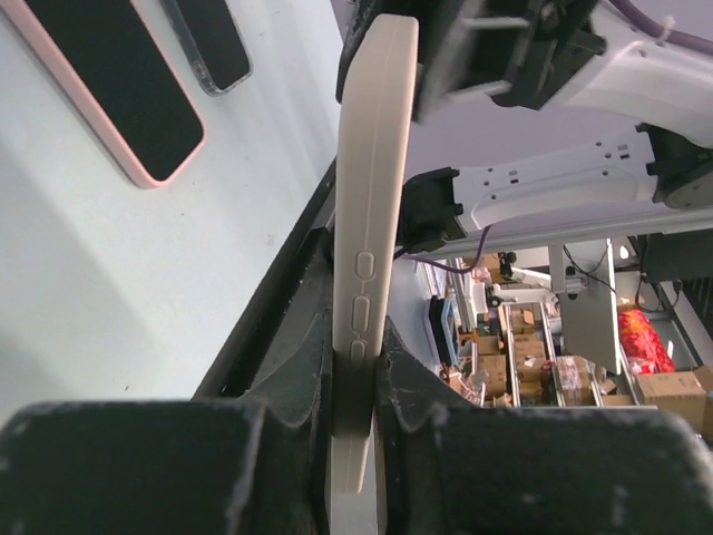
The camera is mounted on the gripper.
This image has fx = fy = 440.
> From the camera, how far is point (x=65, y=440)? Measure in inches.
Roughly 1.3 inches
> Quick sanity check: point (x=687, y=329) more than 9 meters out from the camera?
No
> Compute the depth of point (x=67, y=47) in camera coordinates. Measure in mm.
Roughly 209 millimeters
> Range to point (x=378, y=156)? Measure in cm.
Roughly 8.0 centimeters
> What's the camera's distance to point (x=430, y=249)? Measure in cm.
Roughly 54.1 centimeters
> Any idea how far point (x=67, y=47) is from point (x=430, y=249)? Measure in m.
Roughly 0.411 meters
